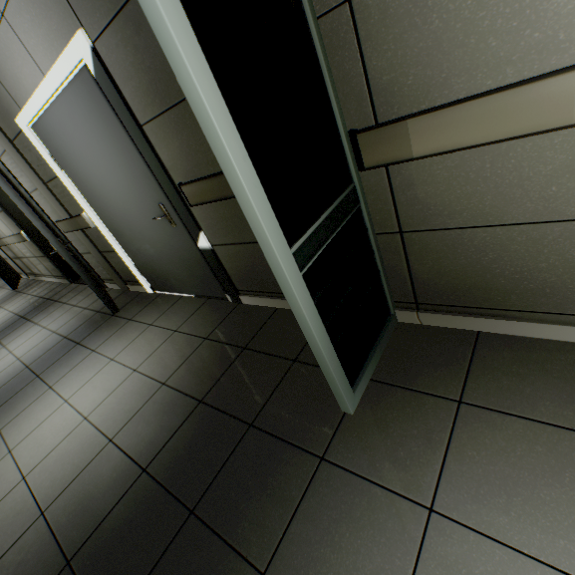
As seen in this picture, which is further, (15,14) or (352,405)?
(15,14)

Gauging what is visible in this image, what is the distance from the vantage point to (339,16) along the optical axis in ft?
4.04

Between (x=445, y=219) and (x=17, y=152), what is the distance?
14.7 feet

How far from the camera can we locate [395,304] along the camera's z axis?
6.61 ft

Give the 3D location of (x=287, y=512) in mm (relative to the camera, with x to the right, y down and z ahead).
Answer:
(-1, 1000, 1397)

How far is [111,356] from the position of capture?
3211mm

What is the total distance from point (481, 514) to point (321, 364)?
0.79 meters

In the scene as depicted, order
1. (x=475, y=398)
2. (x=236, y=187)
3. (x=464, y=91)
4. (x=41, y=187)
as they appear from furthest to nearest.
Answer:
(x=41, y=187)
(x=475, y=398)
(x=464, y=91)
(x=236, y=187)

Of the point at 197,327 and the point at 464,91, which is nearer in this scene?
the point at 464,91

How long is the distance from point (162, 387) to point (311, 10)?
246 cm

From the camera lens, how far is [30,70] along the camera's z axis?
8.24ft

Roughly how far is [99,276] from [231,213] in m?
3.72

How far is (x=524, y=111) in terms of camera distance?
1.08 meters

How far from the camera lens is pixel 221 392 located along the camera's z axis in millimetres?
2173

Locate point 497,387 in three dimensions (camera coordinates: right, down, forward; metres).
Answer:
(0.98, 0.47, 1.49)

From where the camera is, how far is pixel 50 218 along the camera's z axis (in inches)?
176

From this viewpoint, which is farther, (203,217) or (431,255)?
(203,217)

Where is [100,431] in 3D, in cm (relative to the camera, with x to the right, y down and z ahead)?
(-139, 107, 233)

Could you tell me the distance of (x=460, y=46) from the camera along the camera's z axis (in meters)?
1.10

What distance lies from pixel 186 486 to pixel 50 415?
6.20ft

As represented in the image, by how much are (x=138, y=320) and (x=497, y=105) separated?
3672 mm

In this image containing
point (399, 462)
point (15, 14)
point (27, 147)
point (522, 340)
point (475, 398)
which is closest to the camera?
point (399, 462)

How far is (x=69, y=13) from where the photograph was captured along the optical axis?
76.1 inches
